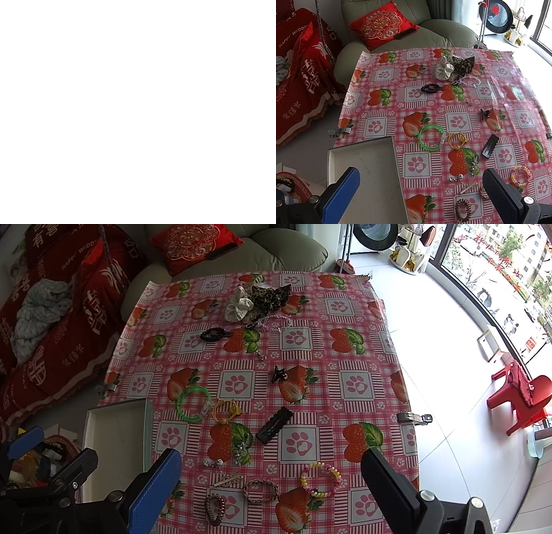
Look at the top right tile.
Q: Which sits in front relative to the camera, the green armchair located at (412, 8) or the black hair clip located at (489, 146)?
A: the black hair clip
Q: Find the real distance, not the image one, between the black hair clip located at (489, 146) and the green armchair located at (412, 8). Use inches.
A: 50.5 inches
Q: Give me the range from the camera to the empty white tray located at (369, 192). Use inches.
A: 13.0 inches
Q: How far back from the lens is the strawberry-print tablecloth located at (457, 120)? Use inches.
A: 17.0 inches
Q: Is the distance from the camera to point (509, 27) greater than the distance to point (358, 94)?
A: yes
